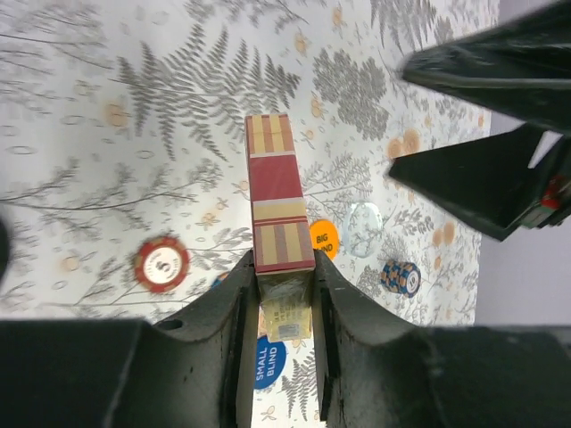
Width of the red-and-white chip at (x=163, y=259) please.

~3.8 cm

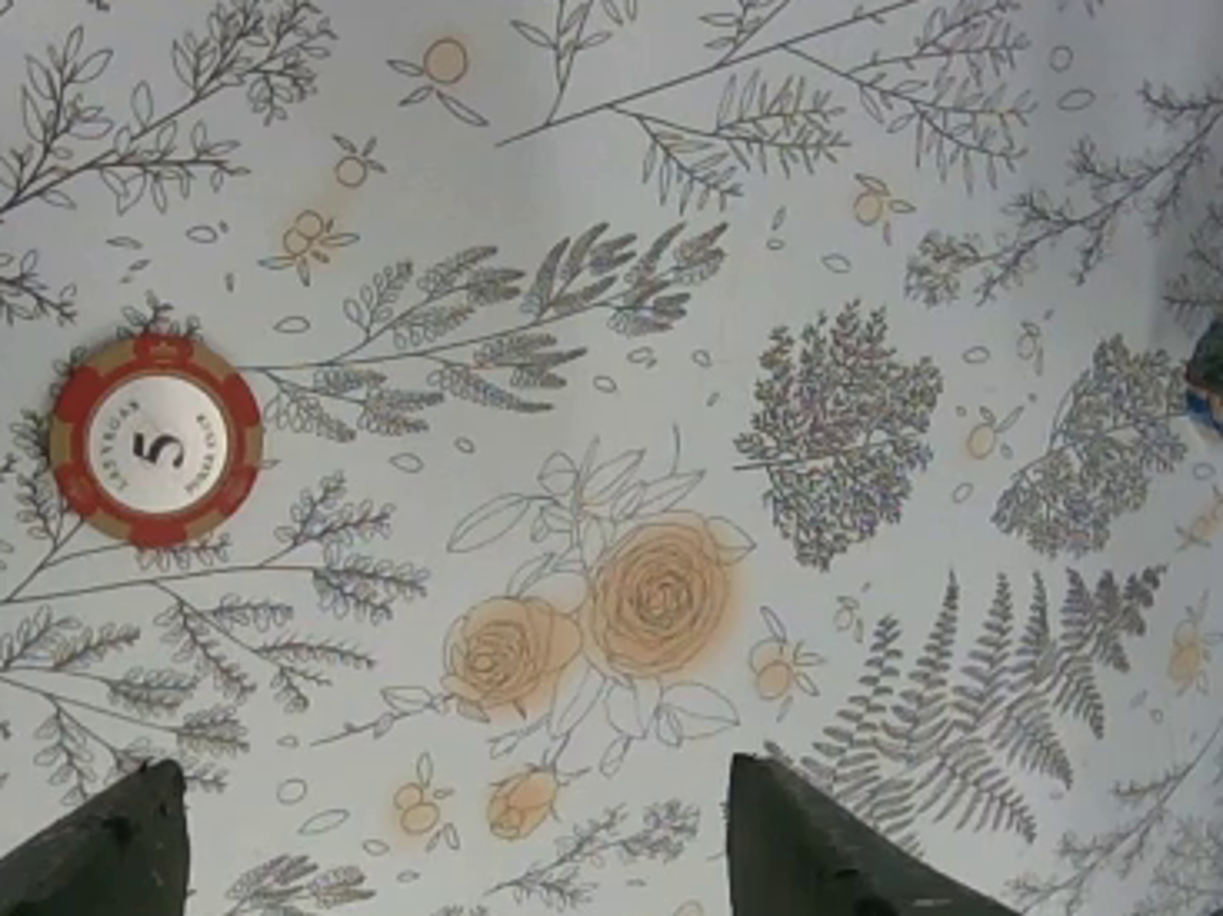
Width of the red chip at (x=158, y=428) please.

~3.9 cm

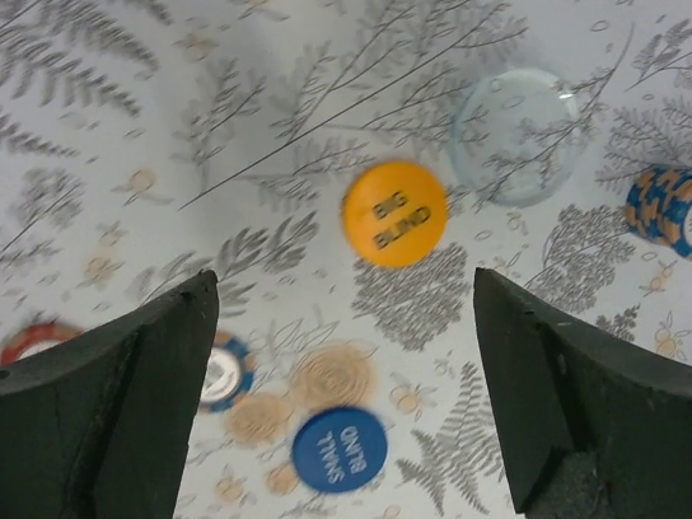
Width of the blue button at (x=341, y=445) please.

~4.8 cm

